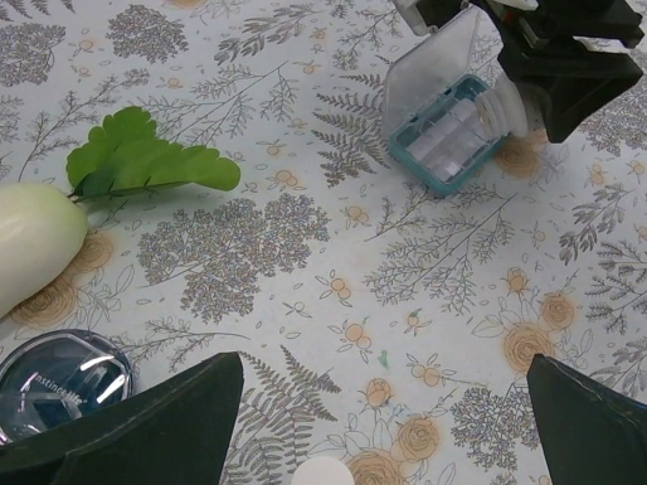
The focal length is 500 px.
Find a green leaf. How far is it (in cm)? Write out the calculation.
Location: (130, 125)
Edge pixels: (67, 166), (150, 115)
Size in the image = sqrt((150 - 67)**2 + (166 - 115)**2) = 97 px
Real size ~ 6.6 cm
Depth = focal length * real size / size in the image = 500 * 6.6 / 97 = 34.0 cm
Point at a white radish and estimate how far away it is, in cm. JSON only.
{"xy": [43, 227], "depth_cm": 28.1}
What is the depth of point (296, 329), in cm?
33.2
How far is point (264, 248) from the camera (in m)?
0.347
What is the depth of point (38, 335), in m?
0.283
